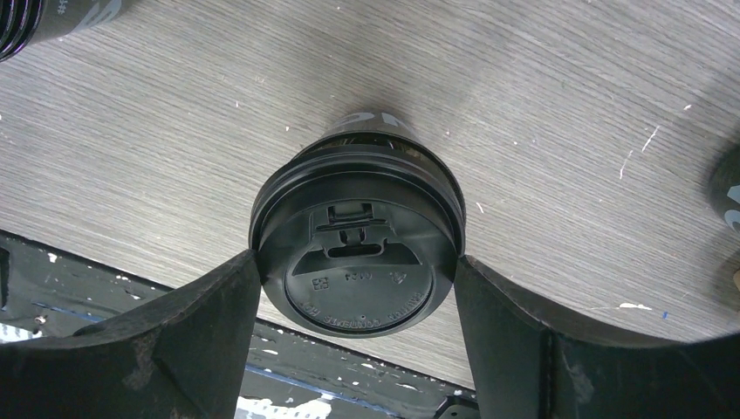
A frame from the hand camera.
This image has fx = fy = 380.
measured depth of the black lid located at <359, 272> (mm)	138
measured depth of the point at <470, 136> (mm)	245
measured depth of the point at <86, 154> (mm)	261
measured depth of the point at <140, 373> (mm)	67
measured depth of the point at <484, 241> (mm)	285
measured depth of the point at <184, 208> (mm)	279
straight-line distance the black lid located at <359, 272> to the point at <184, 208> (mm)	195
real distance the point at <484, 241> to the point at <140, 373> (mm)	254
